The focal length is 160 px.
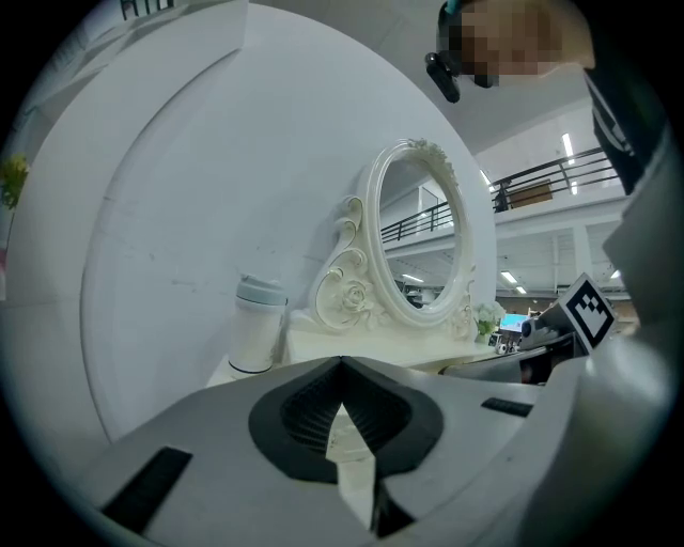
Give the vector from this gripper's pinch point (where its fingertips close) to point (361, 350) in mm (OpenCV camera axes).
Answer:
(27, 95, 179)

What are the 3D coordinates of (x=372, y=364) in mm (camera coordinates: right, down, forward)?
(18, 57, 92)

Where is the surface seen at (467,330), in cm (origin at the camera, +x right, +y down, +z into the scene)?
(52.7, 24.3, 56.6)

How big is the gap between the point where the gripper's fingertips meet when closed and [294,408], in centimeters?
6.4

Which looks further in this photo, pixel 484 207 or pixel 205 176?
pixel 484 207

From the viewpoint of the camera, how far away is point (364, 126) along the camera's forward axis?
47.5 centimetres

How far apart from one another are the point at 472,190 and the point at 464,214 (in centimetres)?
46.8

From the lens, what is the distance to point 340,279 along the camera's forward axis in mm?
354

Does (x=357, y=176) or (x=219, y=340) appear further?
(x=357, y=176)

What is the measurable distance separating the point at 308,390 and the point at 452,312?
611 mm

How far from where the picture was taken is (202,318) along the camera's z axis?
27.7 cm

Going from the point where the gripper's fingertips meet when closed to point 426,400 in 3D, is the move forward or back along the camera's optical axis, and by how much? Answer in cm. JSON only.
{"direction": "back", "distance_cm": 6.4}

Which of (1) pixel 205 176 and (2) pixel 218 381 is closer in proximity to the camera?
(2) pixel 218 381

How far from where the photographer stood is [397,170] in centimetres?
50.6

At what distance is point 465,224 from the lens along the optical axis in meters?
0.592

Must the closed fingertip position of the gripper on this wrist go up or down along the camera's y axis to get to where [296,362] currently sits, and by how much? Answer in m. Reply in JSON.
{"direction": "down", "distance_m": 0.064}

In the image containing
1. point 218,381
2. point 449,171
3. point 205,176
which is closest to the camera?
point 218,381

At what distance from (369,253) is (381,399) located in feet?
1.095

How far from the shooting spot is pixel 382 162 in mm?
410

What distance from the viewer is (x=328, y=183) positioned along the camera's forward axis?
411 millimetres

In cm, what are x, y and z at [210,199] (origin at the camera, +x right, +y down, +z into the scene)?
(-31.0, -17.3, 29.1)

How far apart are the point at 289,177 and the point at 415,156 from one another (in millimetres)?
481

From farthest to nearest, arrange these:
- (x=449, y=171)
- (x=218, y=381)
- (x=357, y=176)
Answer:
(x=449, y=171) > (x=357, y=176) > (x=218, y=381)

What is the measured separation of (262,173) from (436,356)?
615 millimetres

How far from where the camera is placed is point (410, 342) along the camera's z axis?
1.405 ft

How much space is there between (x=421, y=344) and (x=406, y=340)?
0.058 metres

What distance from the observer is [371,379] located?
70mm
